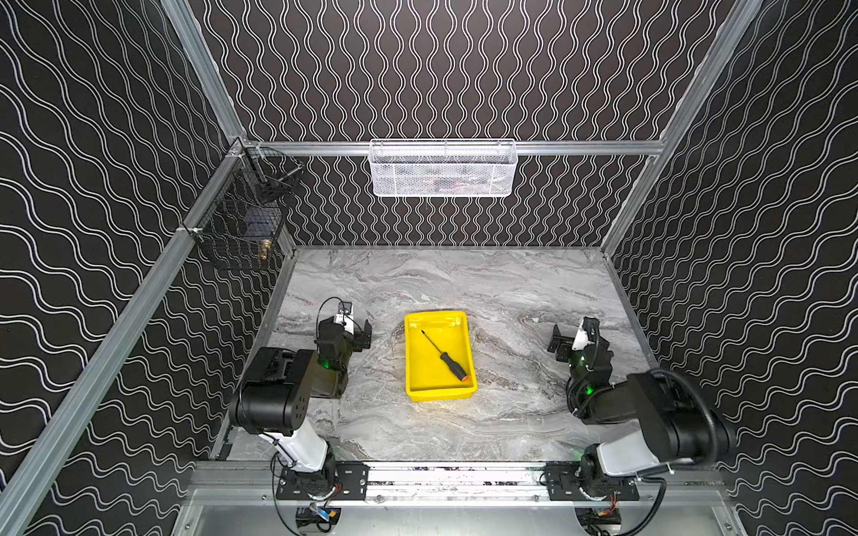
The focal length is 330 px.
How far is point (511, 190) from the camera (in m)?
0.944
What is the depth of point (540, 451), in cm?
80.4
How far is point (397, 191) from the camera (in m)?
0.928
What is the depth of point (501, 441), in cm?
81.9
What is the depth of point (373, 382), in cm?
91.3
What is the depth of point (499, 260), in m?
1.202
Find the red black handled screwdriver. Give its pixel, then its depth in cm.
(452, 366), 91.8 cm
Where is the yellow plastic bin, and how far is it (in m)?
(439, 360), 0.944 m
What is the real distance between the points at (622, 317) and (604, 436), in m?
0.385
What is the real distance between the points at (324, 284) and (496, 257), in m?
0.611
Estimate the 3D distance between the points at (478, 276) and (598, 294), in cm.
39.7
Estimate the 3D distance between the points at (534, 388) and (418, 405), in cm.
31.6
